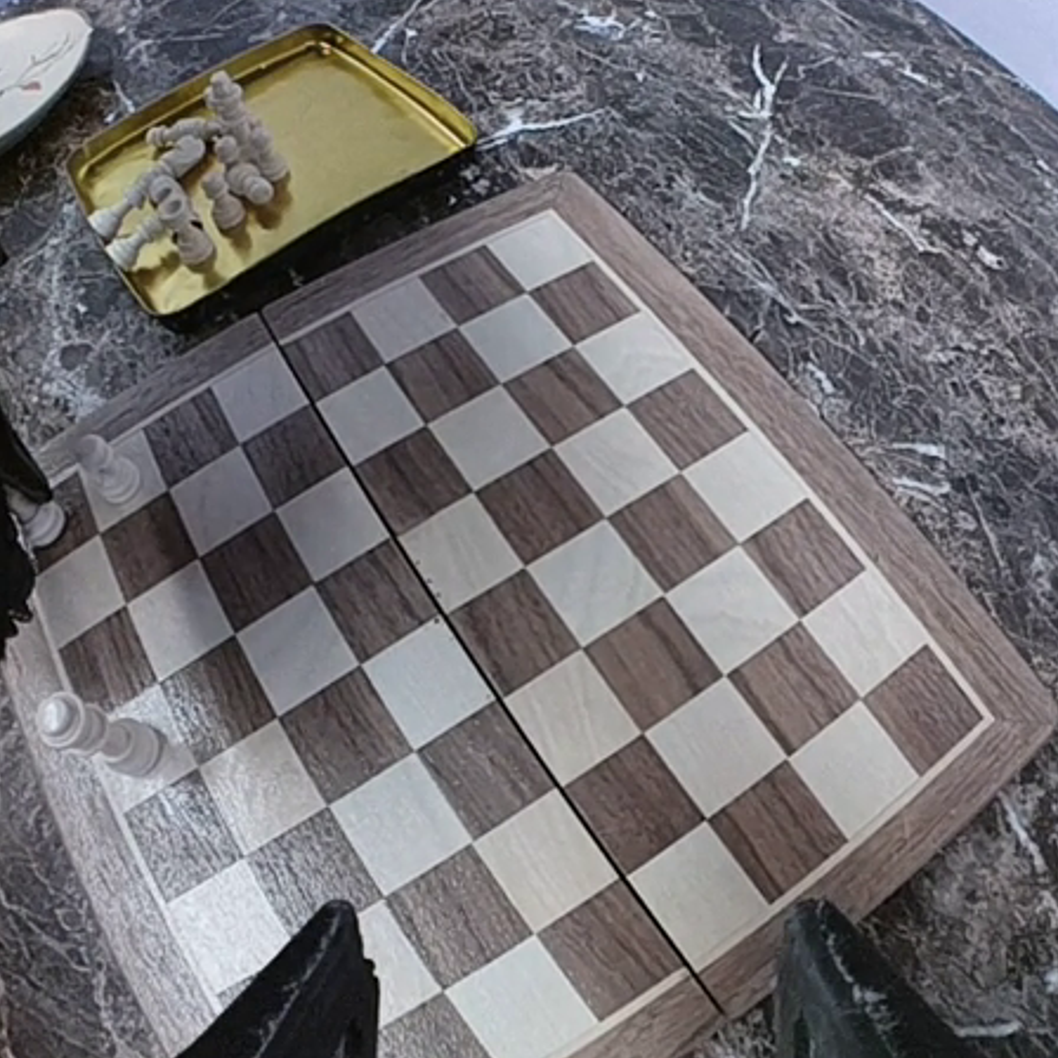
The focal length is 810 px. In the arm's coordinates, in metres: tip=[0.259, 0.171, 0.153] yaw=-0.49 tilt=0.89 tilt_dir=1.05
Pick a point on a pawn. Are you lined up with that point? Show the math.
Pawn: at (109, 471)
Going straight down, the gripper lands at: (559, 918)
Gap right in the image ≈ -0.151 m
Gap up in the image ≈ 0.129 m
Image right, in the arm's axes = (cos(yaw), sin(yaw)) = (cos(-0.49), sin(-0.49)) = (0.882, -0.471)
Image up, in the arm's axes = (-sin(yaw), cos(yaw)) = (0.471, 0.882)
Move = gap right × image right + gap up × image up = -0.151 × (0.882, -0.471) + 0.129 × (0.471, 0.882) = (-0.072, 0.185) m
New position = tip + move = (0.259, 0.171) + (-0.072, 0.185) = (0.187, 0.356) m
Length of the move = √((-0.072)² + 0.185²) = 0.199 m
Lined up (within 0.02 m)? 0.199 ≥ 0.02, so no
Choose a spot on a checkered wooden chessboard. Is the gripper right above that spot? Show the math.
Checkered wooden chessboard: at (513, 655)
Going straight down, the gripper lands at: (559, 918)
Gap right in the image ≈ -0.013 m
Gap up in the image ≈ 0.075 m
Image right, in the arm's axes = (cos(yaw), sin(yaw)) = (cos(-0.49), sin(-0.49)) = (0.882, -0.471)
Image up, in the arm's axes = (-sin(yaw), cos(yaw)) = (0.471, 0.882)
Move = gap right × image right + gap up × image up = -0.013 × (0.882, -0.471) + 0.075 × (0.471, 0.882) = (0.024, 0.072) m
New position = tip + move = (0.259, 0.171) + (0.024, 0.072) = (0.283, 0.243) m
Length of the move = √(0.024² + 0.072²) = 0.076 m
Lined up (within 0.02 m)? 0.076 ≥ 0.02, so no
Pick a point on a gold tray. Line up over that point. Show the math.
Gold tray: at (355, 128)
Going straight down, the gripper lands at: (559, 918)
Gap right in the image ≈ -0.105 m
Gap up in the image ≈ 0.351 m
Image right, in the arm's axes = (cos(yaw), sin(yaw)) = (cos(-0.49), sin(-0.49)) = (0.882, -0.471)
Image up, in the arm's axes = (-sin(yaw), cos(yaw)) = (0.471, 0.882)
Move = gap right × image right + gap up × image up = -0.105 × (0.882, -0.471) + 0.351 × (0.471, 0.882) = (0.073, 0.359) m
New position = tip + move = (0.259, 0.171) + (0.073, 0.359) = (0.332, 0.530) m
Length of the move = √(0.073² + 0.359²) = 0.366 m
Lined up already (within 0.02 m)? 0.366 ≥ 0.02, so no
